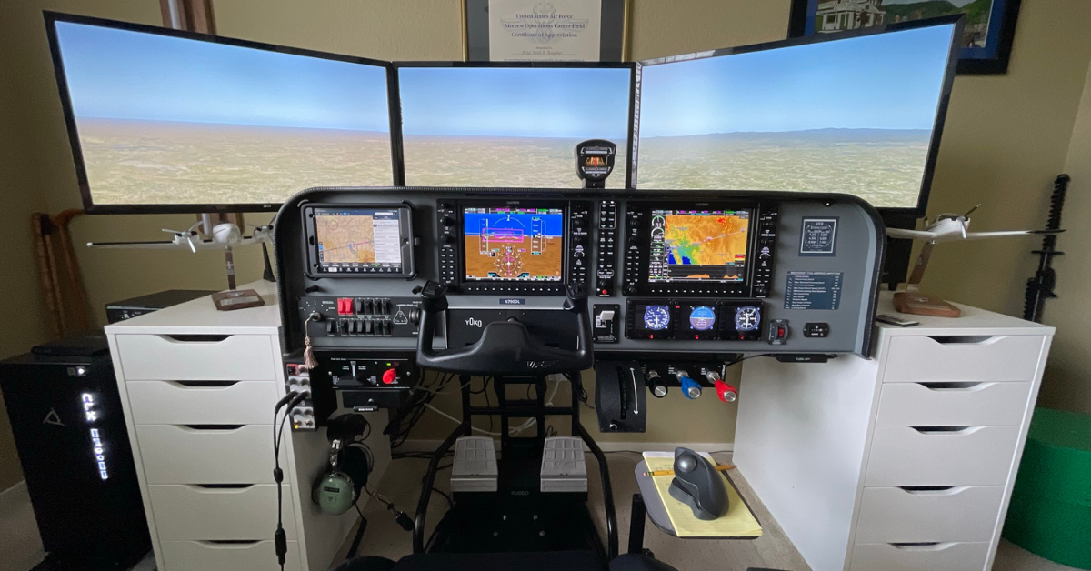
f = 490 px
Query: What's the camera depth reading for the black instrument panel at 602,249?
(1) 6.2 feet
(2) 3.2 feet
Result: 2
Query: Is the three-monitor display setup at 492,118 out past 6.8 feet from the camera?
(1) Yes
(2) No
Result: 2
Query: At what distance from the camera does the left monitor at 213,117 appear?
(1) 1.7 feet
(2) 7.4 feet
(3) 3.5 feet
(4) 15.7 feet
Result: 3
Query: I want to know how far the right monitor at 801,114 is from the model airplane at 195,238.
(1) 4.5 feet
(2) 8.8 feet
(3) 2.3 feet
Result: 1
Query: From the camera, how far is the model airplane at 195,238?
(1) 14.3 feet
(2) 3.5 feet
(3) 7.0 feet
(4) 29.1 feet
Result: 2
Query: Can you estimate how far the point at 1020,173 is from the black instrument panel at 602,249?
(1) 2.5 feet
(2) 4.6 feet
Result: 2
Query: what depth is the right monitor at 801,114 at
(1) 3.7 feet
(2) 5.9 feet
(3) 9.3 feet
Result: 1
